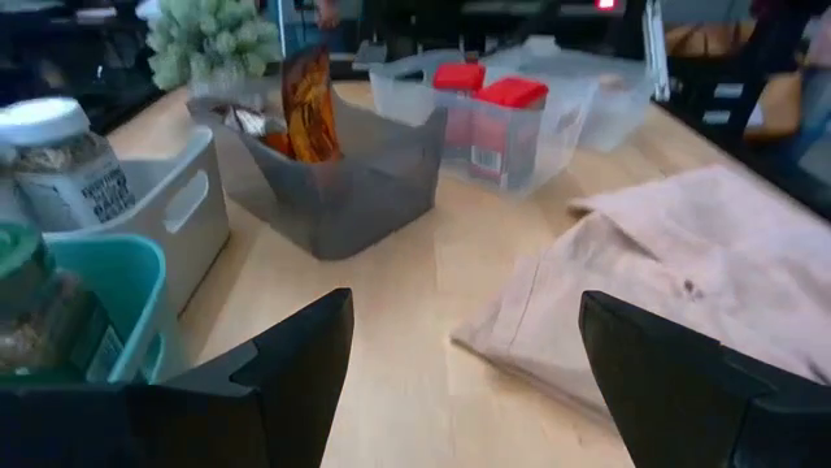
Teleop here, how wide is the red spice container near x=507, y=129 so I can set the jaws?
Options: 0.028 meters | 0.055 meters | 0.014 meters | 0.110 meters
0.055 meters
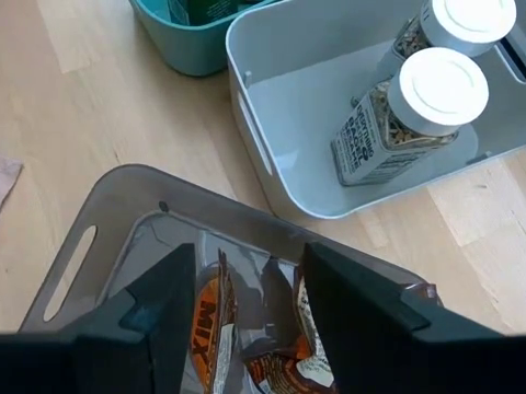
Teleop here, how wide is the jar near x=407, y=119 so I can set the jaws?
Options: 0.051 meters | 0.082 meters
0.051 meters
